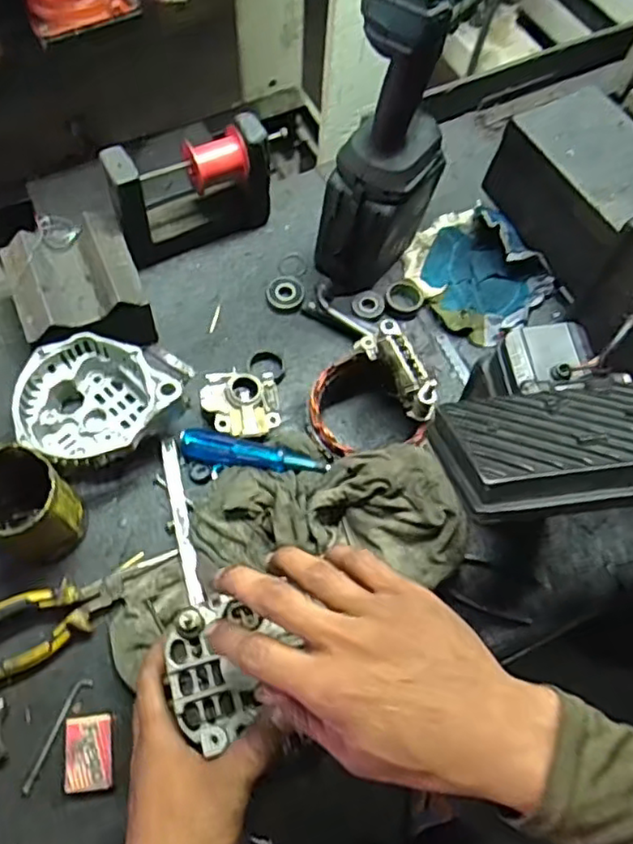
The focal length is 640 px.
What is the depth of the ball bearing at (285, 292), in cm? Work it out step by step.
Opposite edges: (265, 295), (304, 295)
Physical span across the line of sight ≈ 4.2 cm
Apparent span = 304 - 265 = 39 px
Depth = focal length * physical span / apparent span = 640 * 4.2 / 39 = 68.9 cm
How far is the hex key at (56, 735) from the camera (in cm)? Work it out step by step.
Opposite edges: (87, 679), (20, 793)
Physical span across the line of sight ≈ 11.0 cm
Apparent span = sqrt((87 - 20)^2 + (793 - 679)^2) = 132 px
Depth = focal length * physical span / apparent span = 640 * 11.0 / 132 = 53.3 cm
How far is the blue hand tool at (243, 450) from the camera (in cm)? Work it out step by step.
Opposite edges: (177, 438), (325, 472)
Physical span across the line of sight ≈ 14.1 cm
Apparent span = sqrt((325 - 177)^2 + (472 - 438)^2) = 152 px
Depth = focal length * physical span / apparent span = 640 * 14.1 / 152 = 59.4 cm
